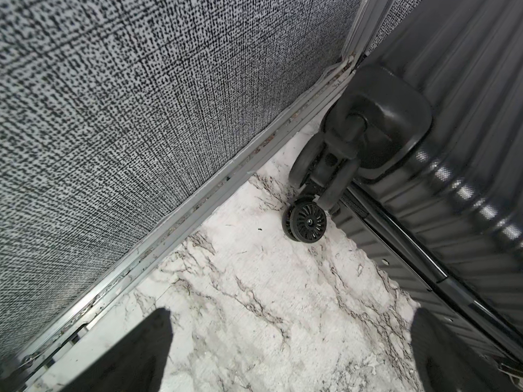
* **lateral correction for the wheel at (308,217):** right
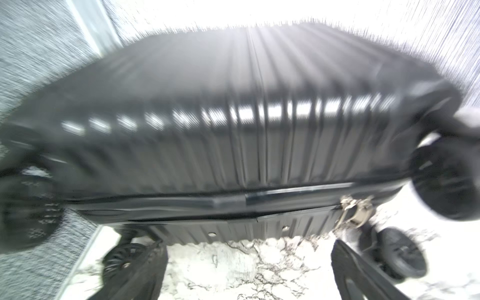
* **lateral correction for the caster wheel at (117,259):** left
